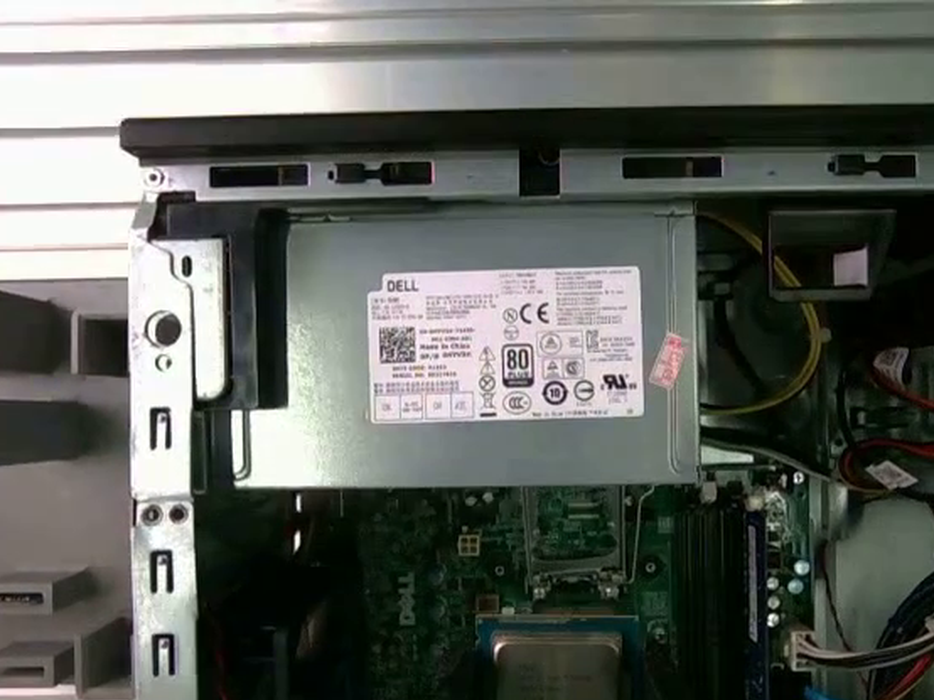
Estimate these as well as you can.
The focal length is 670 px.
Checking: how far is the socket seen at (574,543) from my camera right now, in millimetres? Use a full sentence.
The estimated depth of the socket seen at (574,543) from the camera is 332 mm.

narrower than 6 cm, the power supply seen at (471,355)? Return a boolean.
false

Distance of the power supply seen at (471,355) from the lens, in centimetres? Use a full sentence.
From where the picture was taken, the power supply seen at (471,355) is about 19.0 cm away.

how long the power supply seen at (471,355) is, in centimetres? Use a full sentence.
The physical length of the power supply seen at (471,355) comes to roughly 11.5 cm.

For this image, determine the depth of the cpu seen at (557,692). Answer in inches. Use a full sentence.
Measured from the camera, the cpu seen at (557,692) is 5.9 in away.

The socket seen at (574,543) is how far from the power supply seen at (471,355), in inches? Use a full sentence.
The real-world distance between the power supply seen at (471,355) and the socket seen at (574,543) is approximately 6.7 in.

